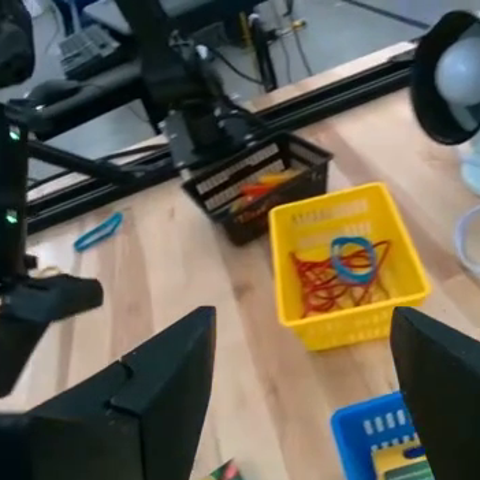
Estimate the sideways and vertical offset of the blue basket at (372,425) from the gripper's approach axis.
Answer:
5.8 cm to the right, 14.4 cm down
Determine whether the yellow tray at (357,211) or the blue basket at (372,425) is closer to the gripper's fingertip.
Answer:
blue basket
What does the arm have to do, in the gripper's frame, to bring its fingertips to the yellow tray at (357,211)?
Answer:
8.5 cm to the right, 6.7 cm down, 33.3 cm forward
